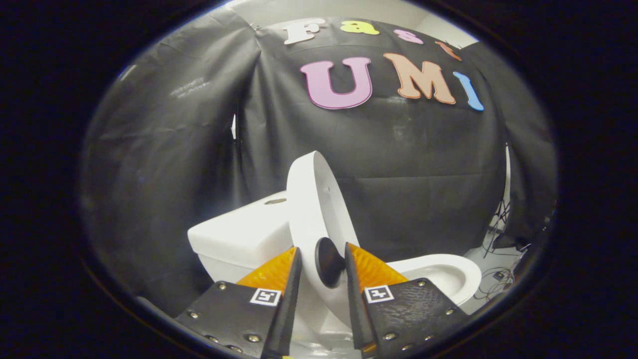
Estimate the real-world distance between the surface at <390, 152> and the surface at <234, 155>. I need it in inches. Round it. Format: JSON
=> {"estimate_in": 25}
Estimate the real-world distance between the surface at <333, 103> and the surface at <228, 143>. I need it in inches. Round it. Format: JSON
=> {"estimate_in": 19}
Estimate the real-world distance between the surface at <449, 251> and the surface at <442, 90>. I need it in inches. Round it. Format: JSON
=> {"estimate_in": 38}
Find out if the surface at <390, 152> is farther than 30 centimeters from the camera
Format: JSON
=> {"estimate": true}
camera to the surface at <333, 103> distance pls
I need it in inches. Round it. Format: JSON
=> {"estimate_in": 24}
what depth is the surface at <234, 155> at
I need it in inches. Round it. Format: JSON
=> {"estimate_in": 24}
